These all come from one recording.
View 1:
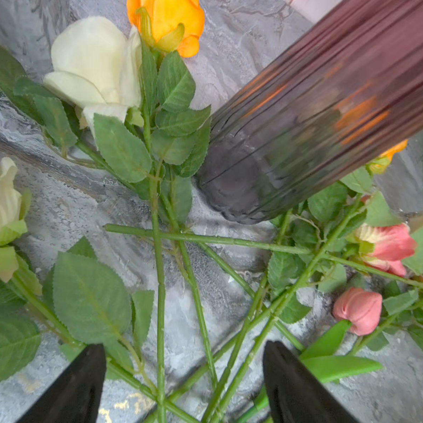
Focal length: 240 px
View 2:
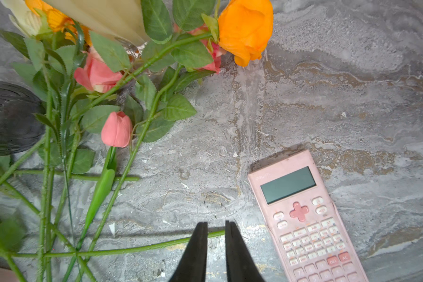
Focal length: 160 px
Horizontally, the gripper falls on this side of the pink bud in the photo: right
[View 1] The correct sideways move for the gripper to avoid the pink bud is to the left.
